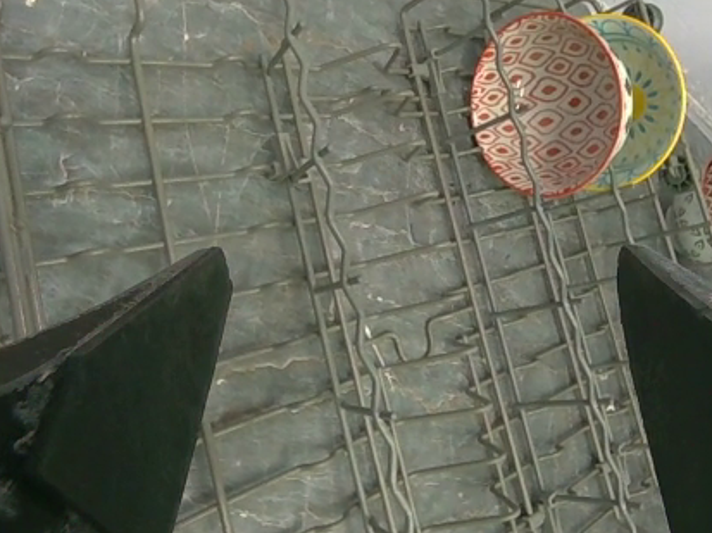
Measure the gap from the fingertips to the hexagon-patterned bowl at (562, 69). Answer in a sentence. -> The distance from the fingertips to the hexagon-patterned bowl at (562, 69) is 31.1 centimetres.
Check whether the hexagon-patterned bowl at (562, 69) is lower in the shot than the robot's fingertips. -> No.
